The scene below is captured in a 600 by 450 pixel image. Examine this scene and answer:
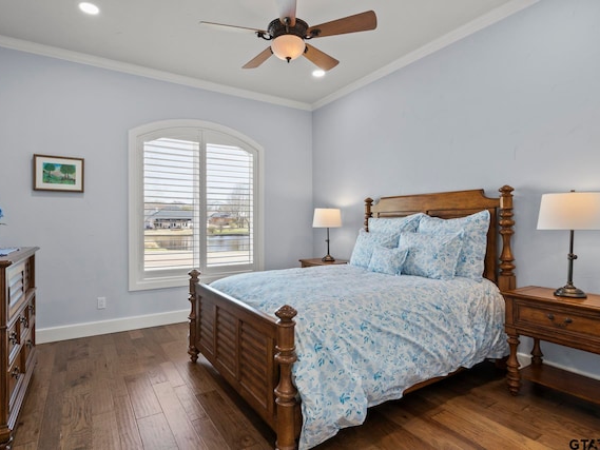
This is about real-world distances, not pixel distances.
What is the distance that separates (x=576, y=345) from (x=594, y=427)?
0.47 m

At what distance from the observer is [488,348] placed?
8.88 ft

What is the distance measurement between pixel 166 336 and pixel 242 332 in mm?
1874

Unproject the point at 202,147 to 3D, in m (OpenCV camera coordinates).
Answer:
(-1.24, -0.99, 4.41)

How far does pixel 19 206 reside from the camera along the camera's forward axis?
11.0 ft

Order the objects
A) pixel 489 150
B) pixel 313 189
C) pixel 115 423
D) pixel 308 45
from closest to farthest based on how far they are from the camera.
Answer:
pixel 115 423 → pixel 308 45 → pixel 489 150 → pixel 313 189

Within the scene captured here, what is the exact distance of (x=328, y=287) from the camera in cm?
244

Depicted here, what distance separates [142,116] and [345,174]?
103 inches

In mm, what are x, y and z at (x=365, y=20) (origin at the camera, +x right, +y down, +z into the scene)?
(441, -1390, 2392)

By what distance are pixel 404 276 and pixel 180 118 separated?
10.5 ft

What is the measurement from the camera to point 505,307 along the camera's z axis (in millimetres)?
2606

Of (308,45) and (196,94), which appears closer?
(308,45)

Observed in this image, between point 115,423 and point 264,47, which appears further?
point 264,47

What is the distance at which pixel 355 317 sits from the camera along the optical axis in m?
2.05

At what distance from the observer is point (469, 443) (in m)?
1.97

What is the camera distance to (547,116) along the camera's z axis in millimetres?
2789

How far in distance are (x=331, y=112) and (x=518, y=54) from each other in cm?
246

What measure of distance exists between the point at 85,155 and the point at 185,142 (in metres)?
1.10

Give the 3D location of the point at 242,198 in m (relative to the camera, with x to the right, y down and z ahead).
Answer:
(-0.80, -0.36, 4.76)

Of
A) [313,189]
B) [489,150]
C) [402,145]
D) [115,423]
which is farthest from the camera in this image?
[313,189]

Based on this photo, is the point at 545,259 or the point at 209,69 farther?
the point at 209,69

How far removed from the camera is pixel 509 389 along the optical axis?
2.53 m

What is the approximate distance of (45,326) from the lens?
138 inches
